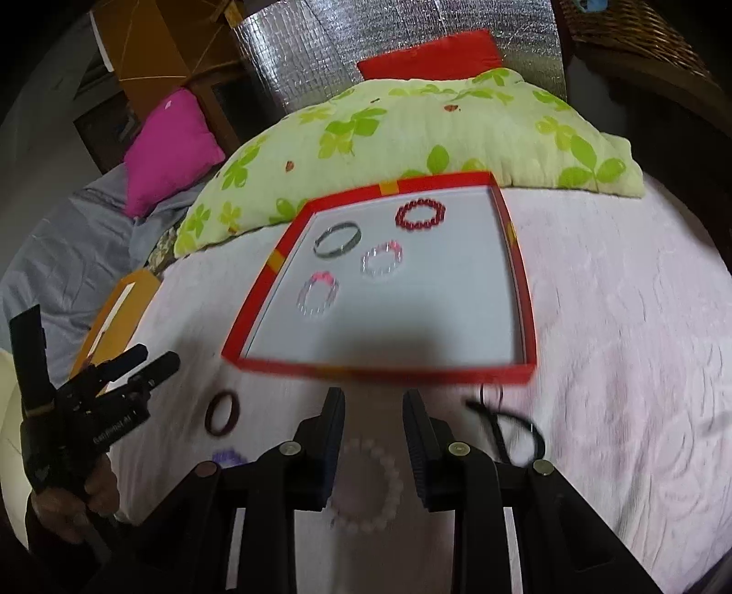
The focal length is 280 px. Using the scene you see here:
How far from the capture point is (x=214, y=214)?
0.46 m

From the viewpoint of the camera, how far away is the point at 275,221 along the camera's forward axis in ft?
1.42

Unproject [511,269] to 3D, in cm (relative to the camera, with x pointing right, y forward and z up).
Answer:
(12.9, 23.4, 4.9)

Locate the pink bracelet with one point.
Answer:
[383, 261]

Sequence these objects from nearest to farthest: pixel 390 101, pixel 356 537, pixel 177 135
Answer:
pixel 356 537 → pixel 390 101 → pixel 177 135

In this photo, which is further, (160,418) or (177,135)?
(177,135)

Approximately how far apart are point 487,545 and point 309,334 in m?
0.24

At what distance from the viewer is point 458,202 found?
313 mm

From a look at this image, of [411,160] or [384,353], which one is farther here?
[411,160]

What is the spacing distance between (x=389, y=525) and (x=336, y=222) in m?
0.35

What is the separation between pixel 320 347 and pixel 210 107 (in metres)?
0.93

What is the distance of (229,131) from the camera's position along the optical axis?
0.70 metres

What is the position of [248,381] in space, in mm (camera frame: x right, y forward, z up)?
(-122, 258, -59)

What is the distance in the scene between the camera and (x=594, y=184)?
25.3 centimetres

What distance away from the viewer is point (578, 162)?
0.24 meters

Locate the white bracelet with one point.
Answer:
[366, 485]

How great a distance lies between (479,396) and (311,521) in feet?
0.49

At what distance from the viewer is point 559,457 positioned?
138mm

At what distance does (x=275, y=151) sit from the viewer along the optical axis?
0.39 m
